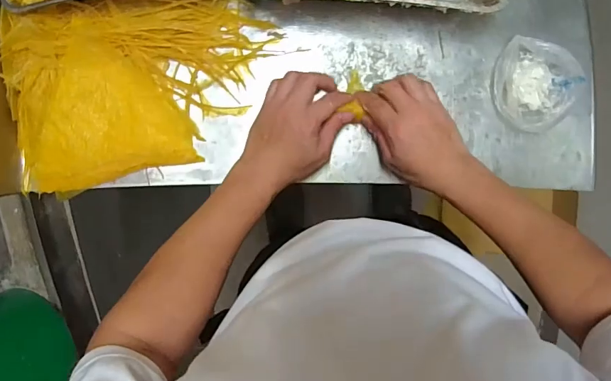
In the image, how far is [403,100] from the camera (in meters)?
0.475

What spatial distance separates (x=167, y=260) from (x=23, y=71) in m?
0.361

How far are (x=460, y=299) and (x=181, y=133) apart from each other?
1.284ft

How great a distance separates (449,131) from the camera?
46.7cm

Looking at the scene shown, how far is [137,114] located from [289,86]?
20.0 cm

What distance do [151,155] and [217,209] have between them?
159 millimetres

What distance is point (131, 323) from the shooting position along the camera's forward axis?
1.147 ft

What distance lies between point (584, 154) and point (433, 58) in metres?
0.265

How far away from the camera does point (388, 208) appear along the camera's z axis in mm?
1284

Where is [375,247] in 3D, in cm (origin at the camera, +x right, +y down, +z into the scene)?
(5.9, 4.7, 36.2)

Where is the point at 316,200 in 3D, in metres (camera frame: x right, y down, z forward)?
(0.034, 0.032, 1.403)

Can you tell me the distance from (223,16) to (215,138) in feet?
0.522

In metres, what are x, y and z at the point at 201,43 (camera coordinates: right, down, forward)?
(-0.129, -0.189, 0.523)

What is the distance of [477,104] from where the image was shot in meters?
0.539

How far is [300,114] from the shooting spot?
476mm

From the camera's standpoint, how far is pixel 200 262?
401 millimetres

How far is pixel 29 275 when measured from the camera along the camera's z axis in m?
1.120

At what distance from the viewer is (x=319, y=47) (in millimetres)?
533
